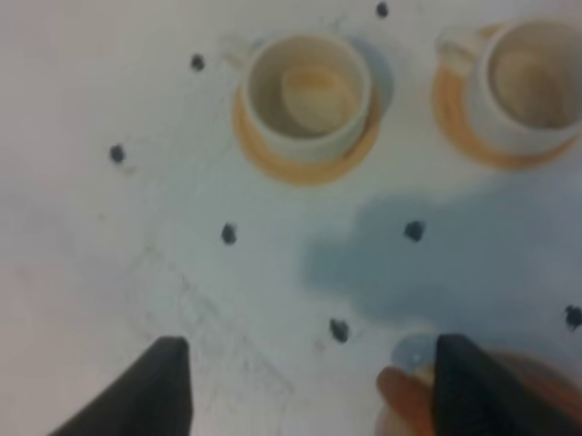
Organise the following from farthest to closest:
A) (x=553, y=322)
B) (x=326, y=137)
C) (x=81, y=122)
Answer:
(x=81, y=122) → (x=553, y=322) → (x=326, y=137)

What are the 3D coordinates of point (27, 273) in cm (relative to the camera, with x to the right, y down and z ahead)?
(-13.3, 2.8, 28.0)

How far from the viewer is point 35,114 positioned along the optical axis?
29.2 cm

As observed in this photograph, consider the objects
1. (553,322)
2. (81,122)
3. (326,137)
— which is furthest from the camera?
(81,122)

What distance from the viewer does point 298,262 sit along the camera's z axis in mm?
272

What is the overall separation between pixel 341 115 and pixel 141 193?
0.355ft

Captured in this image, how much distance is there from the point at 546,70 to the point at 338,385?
0.179 m

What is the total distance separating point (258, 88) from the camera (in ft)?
0.833

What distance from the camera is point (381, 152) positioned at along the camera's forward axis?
276 millimetres

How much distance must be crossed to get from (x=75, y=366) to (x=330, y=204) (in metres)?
0.147

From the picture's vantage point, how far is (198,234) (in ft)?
0.909

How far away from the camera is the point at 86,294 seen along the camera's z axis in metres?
0.277

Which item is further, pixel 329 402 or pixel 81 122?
pixel 81 122

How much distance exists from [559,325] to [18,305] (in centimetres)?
26.1

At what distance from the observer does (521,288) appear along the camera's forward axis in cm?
26.3

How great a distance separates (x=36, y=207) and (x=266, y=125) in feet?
0.434

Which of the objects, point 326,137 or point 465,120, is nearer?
point 326,137

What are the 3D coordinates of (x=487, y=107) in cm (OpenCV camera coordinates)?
(8.2, -4.7, 23.6)

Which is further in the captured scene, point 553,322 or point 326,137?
point 553,322

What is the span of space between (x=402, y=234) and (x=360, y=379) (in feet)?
0.235

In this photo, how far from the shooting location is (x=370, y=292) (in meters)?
0.268

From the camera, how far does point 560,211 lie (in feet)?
0.875

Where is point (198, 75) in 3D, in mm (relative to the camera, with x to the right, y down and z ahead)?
(-49, -74, 288)
